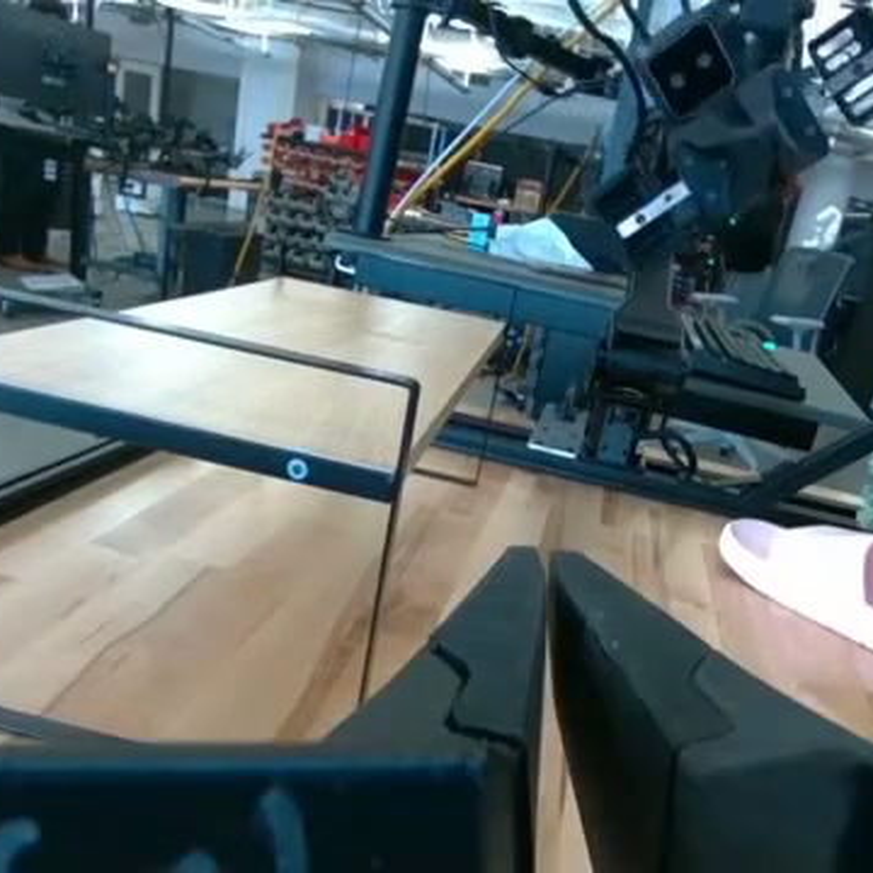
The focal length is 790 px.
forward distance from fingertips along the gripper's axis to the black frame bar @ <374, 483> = 17 centimetres
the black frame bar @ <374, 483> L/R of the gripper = left
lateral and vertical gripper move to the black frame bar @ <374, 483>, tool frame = 5 centimetres left, 6 centimetres down
